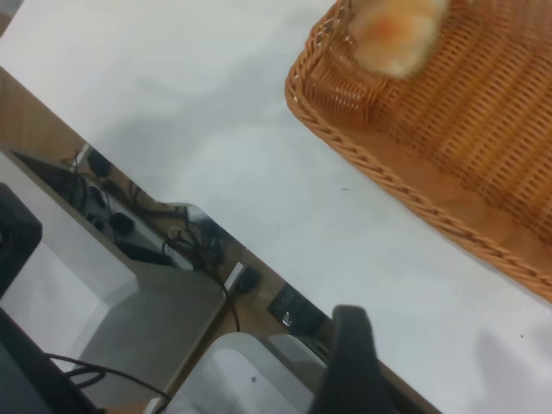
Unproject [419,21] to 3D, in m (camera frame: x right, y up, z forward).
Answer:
(0.121, 0.156, 0.434)

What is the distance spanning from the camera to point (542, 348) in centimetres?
39.1

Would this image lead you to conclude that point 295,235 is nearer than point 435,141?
No

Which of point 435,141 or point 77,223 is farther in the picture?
point 77,223

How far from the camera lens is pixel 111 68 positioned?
2.116ft

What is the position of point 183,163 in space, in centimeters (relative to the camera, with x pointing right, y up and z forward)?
(-9.6, 5.2, 57.1)

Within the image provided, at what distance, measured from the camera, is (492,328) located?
40.7cm

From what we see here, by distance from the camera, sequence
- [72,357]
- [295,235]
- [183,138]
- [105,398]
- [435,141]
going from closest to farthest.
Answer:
1. [435,141]
2. [295,235]
3. [183,138]
4. [72,357]
5. [105,398]

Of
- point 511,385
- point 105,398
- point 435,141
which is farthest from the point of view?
point 105,398

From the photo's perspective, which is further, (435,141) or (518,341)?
(435,141)

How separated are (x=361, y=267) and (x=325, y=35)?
0.648ft

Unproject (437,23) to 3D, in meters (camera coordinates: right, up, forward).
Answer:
(0.141, 0.160, 0.450)

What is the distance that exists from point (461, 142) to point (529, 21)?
102mm

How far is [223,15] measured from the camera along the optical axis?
581mm

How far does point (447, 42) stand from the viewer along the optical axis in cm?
45.7

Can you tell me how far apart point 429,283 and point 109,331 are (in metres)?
0.84

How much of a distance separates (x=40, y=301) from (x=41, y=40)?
62.1cm

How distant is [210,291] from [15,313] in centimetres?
46.1

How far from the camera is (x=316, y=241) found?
1.591 feet

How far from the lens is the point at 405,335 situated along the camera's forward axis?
43.5cm

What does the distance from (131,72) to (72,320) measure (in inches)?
25.36

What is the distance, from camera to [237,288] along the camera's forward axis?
1457 mm

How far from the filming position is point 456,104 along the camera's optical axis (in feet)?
1.45
